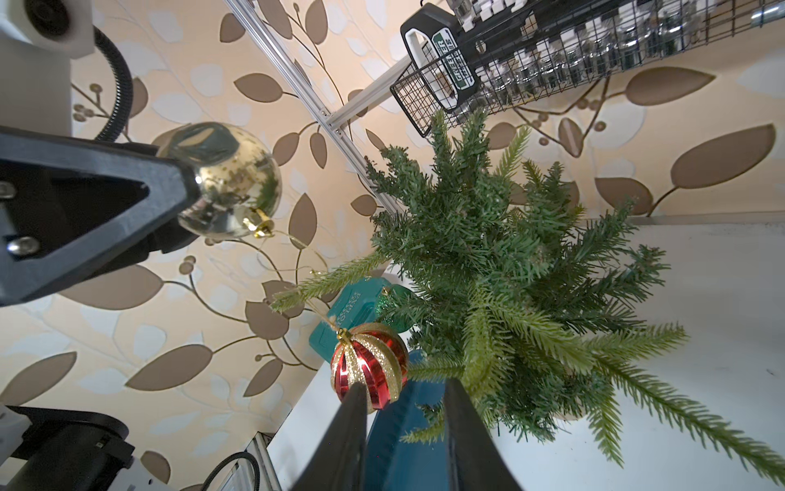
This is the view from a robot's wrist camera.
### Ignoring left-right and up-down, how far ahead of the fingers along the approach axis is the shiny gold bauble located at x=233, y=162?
61 millimeters

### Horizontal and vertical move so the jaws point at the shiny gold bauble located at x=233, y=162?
76 millimeters to the left and 62 millimeters up

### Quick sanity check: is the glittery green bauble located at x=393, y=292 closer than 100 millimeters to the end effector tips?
No

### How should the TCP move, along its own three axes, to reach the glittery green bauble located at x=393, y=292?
8 millimeters to the left, 99 millimeters down and 190 millimeters forward

